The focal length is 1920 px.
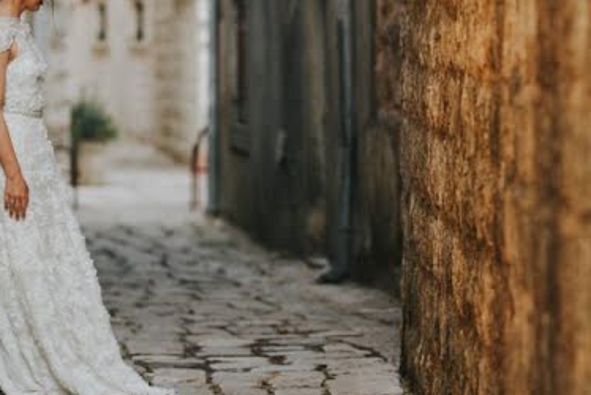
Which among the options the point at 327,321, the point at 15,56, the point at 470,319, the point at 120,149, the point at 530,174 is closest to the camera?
the point at 530,174

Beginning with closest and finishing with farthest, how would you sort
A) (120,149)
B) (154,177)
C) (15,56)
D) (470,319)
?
(470,319) → (15,56) → (154,177) → (120,149)

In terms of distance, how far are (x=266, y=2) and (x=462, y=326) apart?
9.53m

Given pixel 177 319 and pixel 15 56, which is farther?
pixel 177 319

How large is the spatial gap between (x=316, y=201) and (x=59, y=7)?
1906 centimetres

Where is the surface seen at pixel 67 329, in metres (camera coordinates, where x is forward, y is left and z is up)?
(7.76, 0.91, -0.52)

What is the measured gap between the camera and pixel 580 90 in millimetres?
3576

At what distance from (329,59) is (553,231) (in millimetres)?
8900

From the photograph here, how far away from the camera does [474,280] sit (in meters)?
5.30

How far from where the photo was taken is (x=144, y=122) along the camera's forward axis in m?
34.5

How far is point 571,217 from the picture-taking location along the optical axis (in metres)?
3.72

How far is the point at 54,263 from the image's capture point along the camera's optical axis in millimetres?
7731

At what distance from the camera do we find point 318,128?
13206 millimetres

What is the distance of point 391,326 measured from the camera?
383 inches

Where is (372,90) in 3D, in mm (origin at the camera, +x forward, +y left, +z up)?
(11575, -461, 642)

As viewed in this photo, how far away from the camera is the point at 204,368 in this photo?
8.49 meters

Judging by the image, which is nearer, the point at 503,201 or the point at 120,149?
the point at 503,201

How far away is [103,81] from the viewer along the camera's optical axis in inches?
1480

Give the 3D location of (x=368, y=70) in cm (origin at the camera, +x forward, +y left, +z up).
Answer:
(1162, -44, 77)

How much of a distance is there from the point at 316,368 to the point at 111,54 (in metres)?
29.3

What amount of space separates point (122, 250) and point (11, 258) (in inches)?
270

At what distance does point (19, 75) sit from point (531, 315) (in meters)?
3.85

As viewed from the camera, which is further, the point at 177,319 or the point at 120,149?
the point at 120,149
